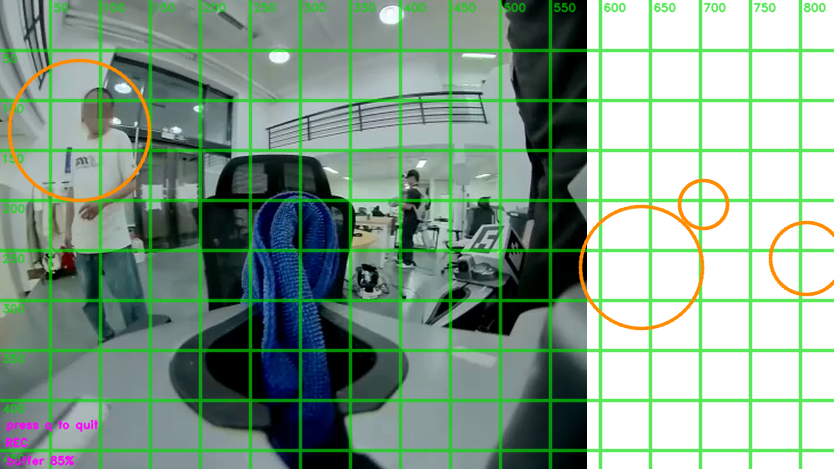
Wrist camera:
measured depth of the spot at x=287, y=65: 3.7 metres.
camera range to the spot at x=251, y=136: 4.5 metres.
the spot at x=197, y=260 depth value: 2.9 metres.
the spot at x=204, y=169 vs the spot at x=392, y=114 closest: The spot at x=392, y=114.
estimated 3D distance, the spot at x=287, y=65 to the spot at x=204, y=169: 4.0 metres.
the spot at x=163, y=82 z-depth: 2.4 metres.
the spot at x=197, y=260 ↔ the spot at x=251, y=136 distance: 3.9 metres.
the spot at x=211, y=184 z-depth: 4.1 metres.
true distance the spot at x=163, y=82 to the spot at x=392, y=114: 5.4 metres.
